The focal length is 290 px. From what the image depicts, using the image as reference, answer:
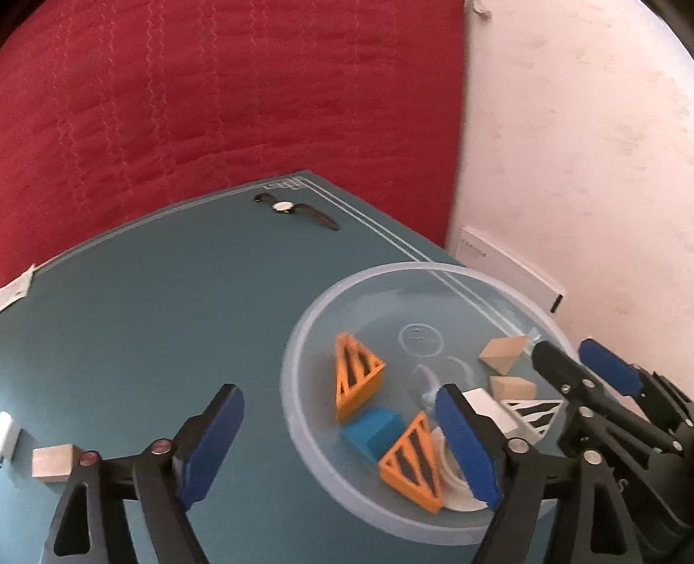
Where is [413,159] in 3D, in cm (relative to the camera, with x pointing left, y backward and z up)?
(-17.8, -71.1, 33.2)

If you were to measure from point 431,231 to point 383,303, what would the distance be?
0.716 metres

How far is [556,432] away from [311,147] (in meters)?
0.619

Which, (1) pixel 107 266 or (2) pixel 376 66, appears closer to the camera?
(1) pixel 107 266

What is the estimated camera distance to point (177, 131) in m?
0.412

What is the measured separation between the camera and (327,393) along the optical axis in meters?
0.176

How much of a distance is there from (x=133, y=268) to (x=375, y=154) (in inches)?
22.40

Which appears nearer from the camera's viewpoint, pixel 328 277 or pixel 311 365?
pixel 311 365

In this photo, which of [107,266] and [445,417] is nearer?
[445,417]

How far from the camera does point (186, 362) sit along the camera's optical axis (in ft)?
0.660

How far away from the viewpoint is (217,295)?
26.8 cm

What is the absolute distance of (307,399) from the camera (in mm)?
153

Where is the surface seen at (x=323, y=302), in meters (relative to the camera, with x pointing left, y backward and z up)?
(0.017, -0.212, -0.015)

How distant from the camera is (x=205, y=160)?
47.1 centimetres

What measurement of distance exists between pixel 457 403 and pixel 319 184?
0.491 meters

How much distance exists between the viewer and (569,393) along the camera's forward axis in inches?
3.97

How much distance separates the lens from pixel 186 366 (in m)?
0.198
